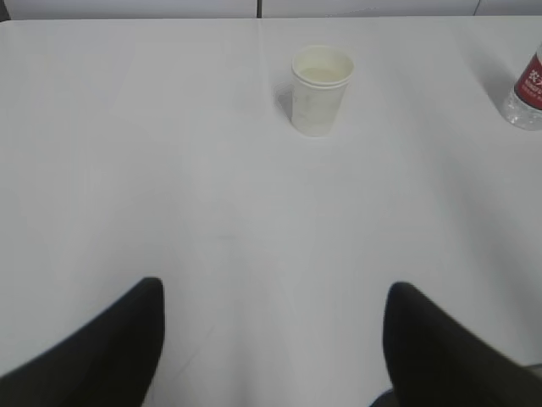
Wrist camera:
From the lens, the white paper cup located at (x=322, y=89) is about 44 cm away.
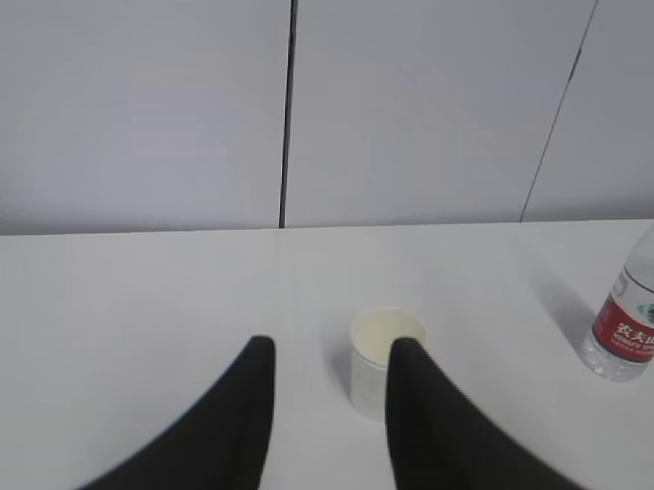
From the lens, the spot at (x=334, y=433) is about 45 cm away.
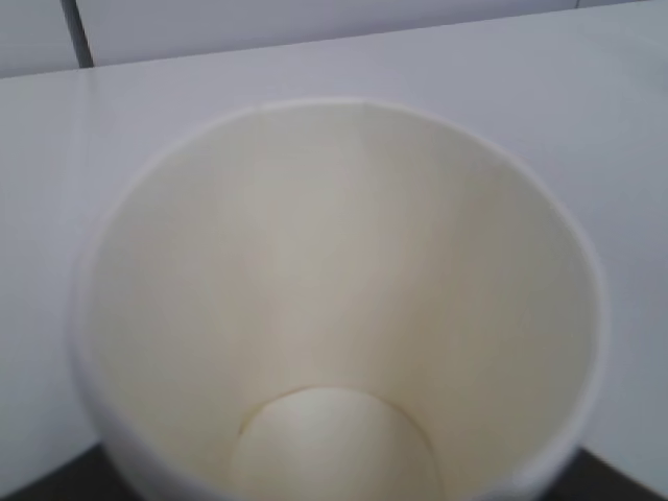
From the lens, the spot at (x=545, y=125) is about 26 cm away.
